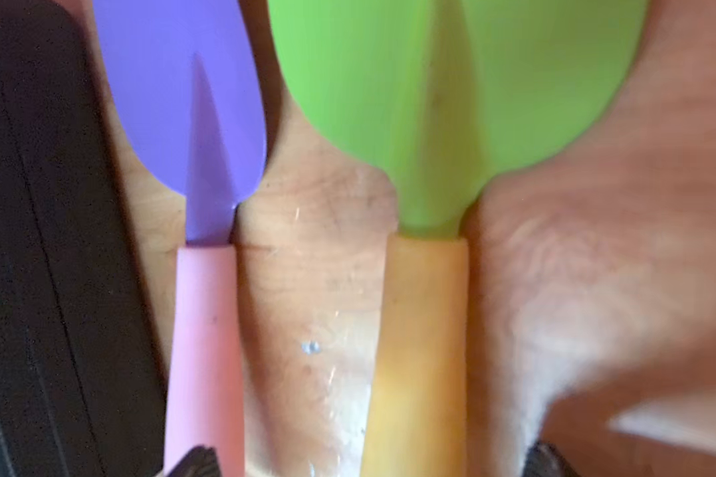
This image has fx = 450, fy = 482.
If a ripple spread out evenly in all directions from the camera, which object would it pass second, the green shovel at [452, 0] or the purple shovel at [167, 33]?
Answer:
the purple shovel
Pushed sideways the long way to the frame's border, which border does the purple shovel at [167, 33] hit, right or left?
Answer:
right
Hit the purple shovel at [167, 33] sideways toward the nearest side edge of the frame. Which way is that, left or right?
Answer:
left
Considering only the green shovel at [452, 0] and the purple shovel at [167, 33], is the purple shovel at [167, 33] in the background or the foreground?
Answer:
the background
